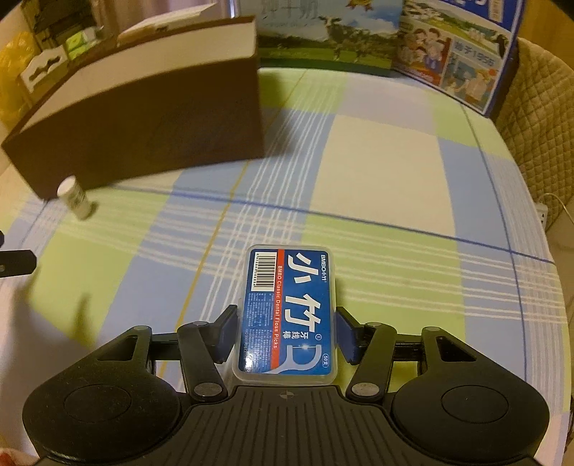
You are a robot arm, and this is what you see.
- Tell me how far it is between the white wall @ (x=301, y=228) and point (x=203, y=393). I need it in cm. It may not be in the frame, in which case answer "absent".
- absent
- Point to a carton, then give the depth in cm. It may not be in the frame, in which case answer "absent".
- (x=151, y=119), 20.6 centimeters
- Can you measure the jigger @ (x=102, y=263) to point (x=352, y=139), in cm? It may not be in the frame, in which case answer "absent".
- absent
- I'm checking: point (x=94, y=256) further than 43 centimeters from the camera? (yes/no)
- no
